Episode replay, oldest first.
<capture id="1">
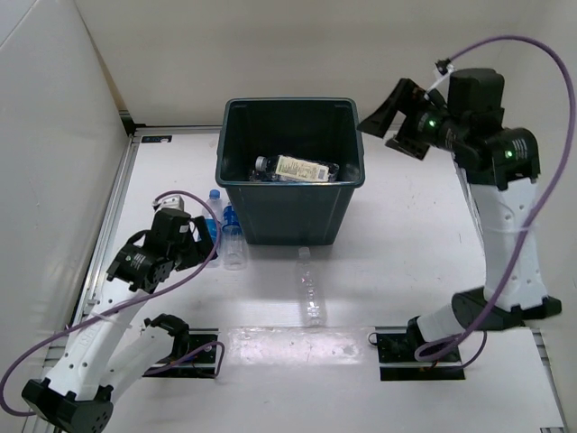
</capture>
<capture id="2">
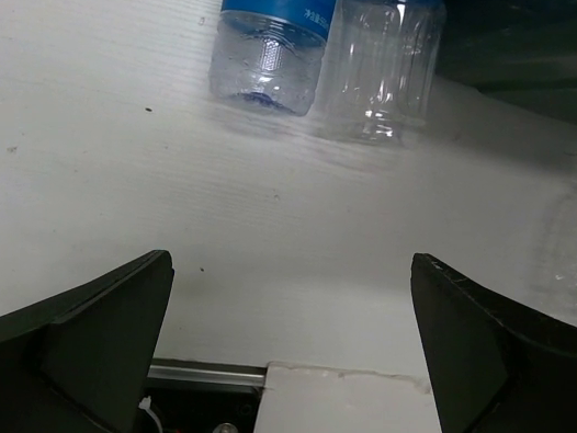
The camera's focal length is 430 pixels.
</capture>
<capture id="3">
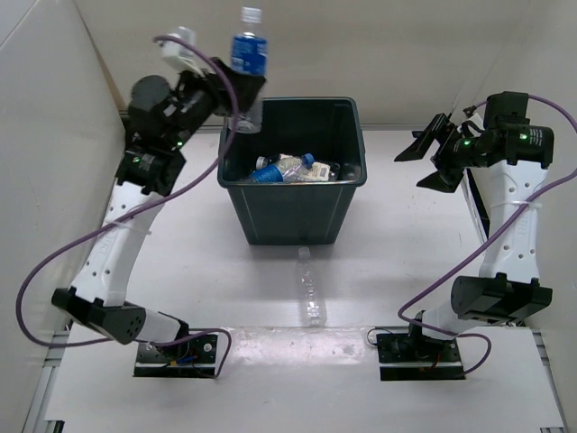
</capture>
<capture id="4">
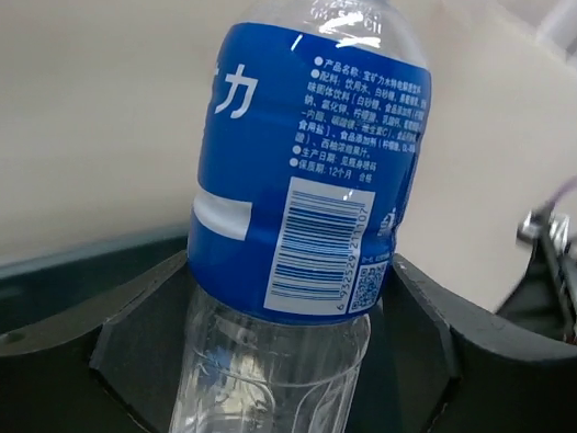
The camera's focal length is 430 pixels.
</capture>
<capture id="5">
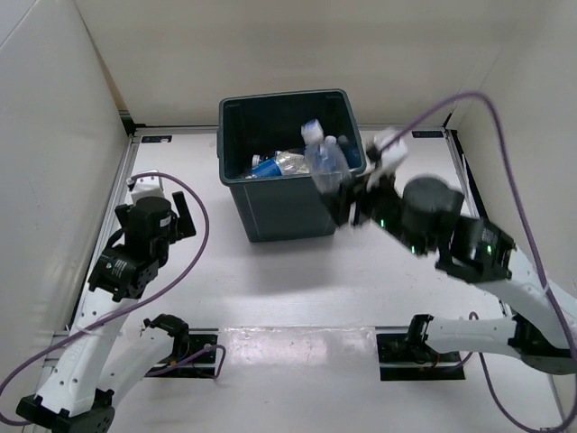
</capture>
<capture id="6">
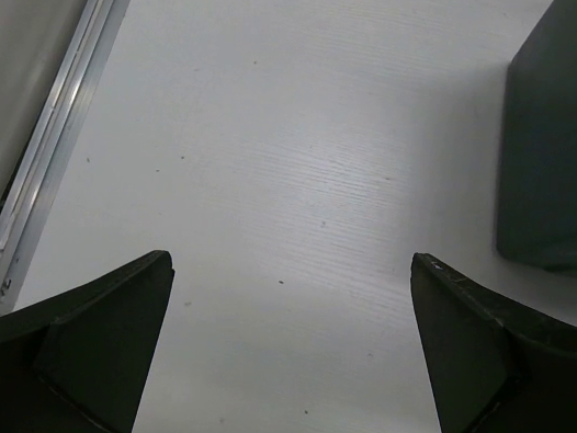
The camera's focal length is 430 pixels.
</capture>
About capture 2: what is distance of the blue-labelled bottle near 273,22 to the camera Around 8.7 inches.
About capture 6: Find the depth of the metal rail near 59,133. It's about 17.2 inches away.
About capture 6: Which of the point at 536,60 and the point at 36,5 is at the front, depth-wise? Going with the point at 536,60.
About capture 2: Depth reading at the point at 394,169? Depth: 12.2 inches.
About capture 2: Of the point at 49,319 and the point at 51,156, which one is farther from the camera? the point at 51,156
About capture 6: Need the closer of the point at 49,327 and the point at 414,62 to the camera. The point at 49,327, by the look of it.
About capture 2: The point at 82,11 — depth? Close to 10.3 inches.
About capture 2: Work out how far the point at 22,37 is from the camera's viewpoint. It's roughly 10.2 inches from the lens.
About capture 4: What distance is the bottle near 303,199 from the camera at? 4.2 inches.
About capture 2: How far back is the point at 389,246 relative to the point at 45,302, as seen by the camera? About 8.9 inches further away.
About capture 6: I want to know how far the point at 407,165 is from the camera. It's 15.9 inches away.
